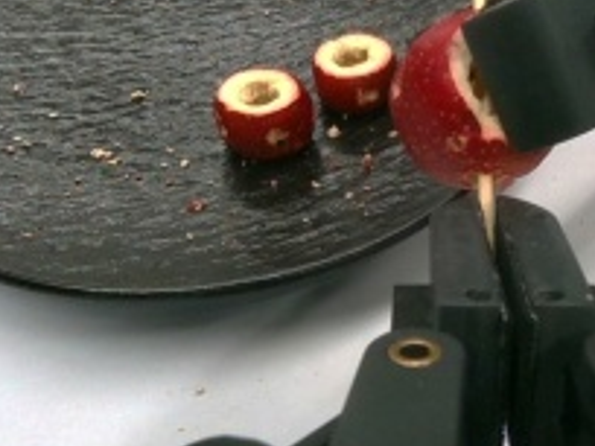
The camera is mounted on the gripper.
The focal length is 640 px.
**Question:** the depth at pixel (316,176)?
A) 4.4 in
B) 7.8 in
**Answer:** B)

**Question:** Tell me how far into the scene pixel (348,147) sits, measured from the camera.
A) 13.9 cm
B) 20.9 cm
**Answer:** B)

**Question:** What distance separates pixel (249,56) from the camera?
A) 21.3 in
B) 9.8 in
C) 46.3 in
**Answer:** B)

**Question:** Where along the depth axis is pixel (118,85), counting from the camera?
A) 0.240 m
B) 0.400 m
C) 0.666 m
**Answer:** A)

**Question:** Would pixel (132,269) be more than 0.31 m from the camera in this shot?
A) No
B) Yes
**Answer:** A)

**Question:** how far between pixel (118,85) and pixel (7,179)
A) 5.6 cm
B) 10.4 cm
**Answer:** A)

